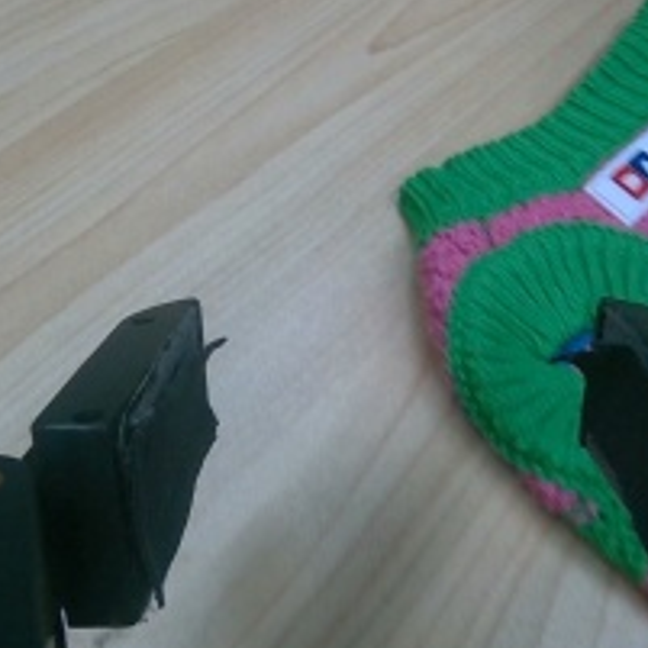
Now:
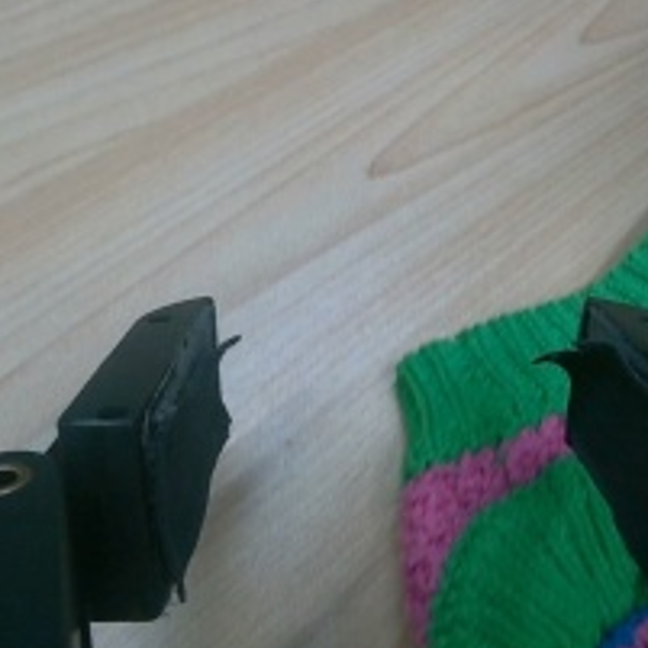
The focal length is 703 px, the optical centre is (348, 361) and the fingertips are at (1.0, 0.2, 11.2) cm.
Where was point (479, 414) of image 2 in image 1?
[466, 203]
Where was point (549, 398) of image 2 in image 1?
[515, 194]
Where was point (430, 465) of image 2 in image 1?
[435, 233]
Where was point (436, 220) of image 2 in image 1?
[426, 80]
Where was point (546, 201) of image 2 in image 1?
[511, 61]
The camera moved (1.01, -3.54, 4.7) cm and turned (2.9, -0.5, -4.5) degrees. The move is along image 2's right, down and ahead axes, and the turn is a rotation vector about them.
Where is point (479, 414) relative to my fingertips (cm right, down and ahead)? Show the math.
In image 1: (466, 203)
Lens distortion: small
With the camera's turn undone = (466, 203) rotated by (-2.9, 0.5, 4.5) degrees = (482, 250)
Parallax in y = 250 - 414 = -164 px
Pixels from centre = 250 - 361 = -111 px
Depth = (focal length * move down - pixels from centre * move ahead) / parallax = (703 * (-3.54) - (-111) * 4.7) / (-164) = (-2488.62 - (-521.7)) / (-164) = -1966.92 / (-164) = 12.0 cm
Right of the camera = (x - centre x) * depth / focal length = (479 - 348) * 12.0 / 703 = 2.2 cm
Down from the camera = (y - centre y) * depth / focal length = (414 - 361) * 12.0 / 703 = 0.9 cm
From the fingertips = (right, down, depth) - fingertips = (2.2, 0.9, 12.0) - (1.0, 0.2, 11.2) = (1.2, 0.7, 0.8) cm
Between the fingers? maybe
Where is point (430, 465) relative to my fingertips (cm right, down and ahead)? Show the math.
In image 1: (435, 233)
Lens distortion: small
With the camera's turn undone = (435, 233) rotated by (-2.9, 0.5, 4.5) degrees = (449, 277)
Parallax in y = 277 - 465 = -188 px
Pixels from centre = 277 - 361 = -84 px
Depth = (focal length * move down - pixels from centre * move ahead) / parallax = (703 * (-3.54) - (-84) * 4.7) / (-188) = (-2488.62 - (-394.8)) / (-188) = -2093.82 / (-188) = 11.1 cm
Right of the camera = (x - centre x) * depth / focal length = (430 - 348) * 11.1 / 703 = 1.3 cm
Down from the camera = (y - centre y) * depth / focal length = (465 - 361) * 11.1 / 703 = 1.6 cm
From the fingertips = (right, down, depth) - fingertips = (1.3, 1.6, 11.1) - (1.0, 0.2, 11.2) = (0.3, 1.4, -0.1) cm
Between the fingers? maybe
